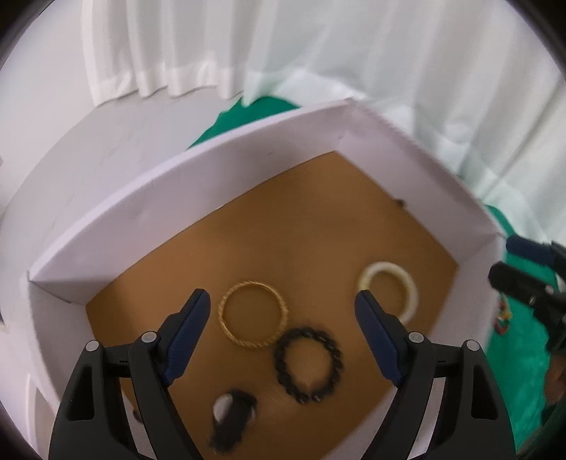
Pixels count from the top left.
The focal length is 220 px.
What distance is pixel 137,301 from the camera at?
19.1 centimeters
Compute the depth of the white-walled box at 177,198 in camera coordinates.
19.8 centimeters
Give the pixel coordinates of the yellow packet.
I'd need a view that shows the yellow packet, and this one doesn't.
Depth of pixel 290,241 from the viewer?
25.1 centimeters
